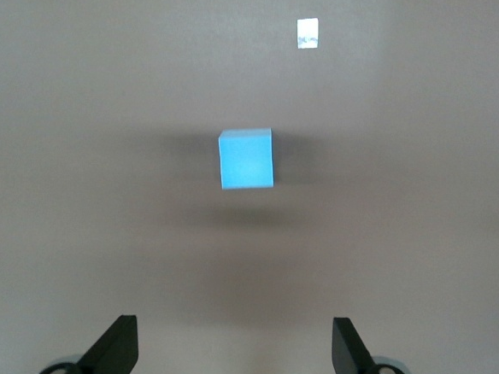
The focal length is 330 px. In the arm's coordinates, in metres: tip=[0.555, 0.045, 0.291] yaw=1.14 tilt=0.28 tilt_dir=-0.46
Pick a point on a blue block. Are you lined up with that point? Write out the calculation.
Blue block: pixel (243, 148)
Going straight down, the gripper lands at: (249, 177)
Gap right in the picture ≈ -0.006 m
Gap up in the picture ≈ 0.035 m
Picture right, in the arm's axes = (cos(yaw), sin(yaw)) = (cos(1.14), sin(1.14)) = (0.418, 0.909)
Picture up, in the arm's axes = (-sin(yaw), cos(yaw)) = (-0.909, 0.418)
Move = gap right * picture right + gap up * picture up = -0.006 * (0.418, 0.909) + 0.035 * (-0.909, 0.418) = (-0.034, 0.009) m
Target = tip + move = (0.555, 0.045) + (-0.034, 0.009) = (0.521, 0.054) m
Length of the move = sqrt((-0.034)^2 + 0.009^2) = 0.035 m
Lined up (within 0.02 m)? 0.035 >= 0.02, so no
